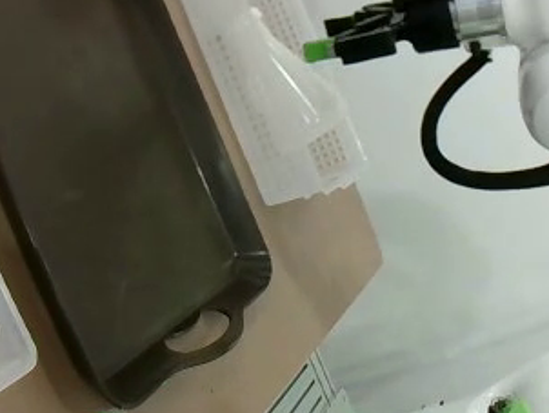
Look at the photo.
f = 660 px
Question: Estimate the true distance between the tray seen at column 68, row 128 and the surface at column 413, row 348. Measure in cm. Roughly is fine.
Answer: 157

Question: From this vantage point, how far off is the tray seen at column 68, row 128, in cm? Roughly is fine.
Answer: 47

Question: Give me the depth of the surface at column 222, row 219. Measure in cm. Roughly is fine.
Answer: 63

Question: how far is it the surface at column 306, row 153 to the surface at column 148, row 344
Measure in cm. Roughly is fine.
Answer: 32

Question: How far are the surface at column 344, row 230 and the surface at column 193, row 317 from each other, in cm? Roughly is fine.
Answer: 45

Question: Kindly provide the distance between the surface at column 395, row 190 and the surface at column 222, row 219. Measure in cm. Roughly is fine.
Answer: 120

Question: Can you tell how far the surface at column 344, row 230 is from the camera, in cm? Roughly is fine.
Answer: 95

